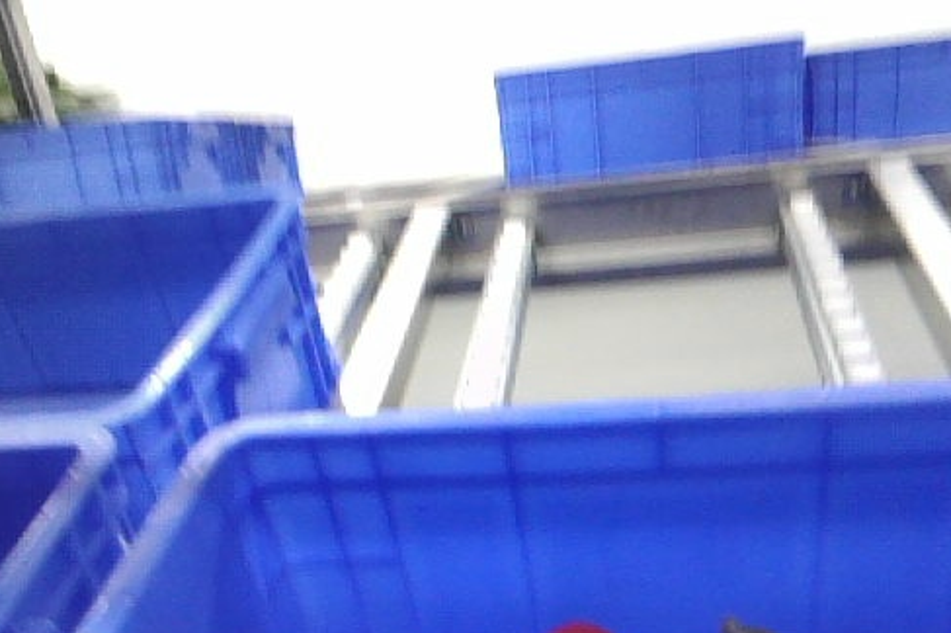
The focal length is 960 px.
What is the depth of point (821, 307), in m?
0.829
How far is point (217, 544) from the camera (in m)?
0.441
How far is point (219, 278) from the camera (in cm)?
78.2
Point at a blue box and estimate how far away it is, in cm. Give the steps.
Pixel: (721, 106)
Endpoints: (503, 132), (802, 96)
Size in the image = sqrt((802 - 503)^2 + (132 - 96)^2) = 301 px
True size: about 42.6 cm
Distance = focal length * true size / size in the image = 960 * 42.6 / 301 = 135.9 cm
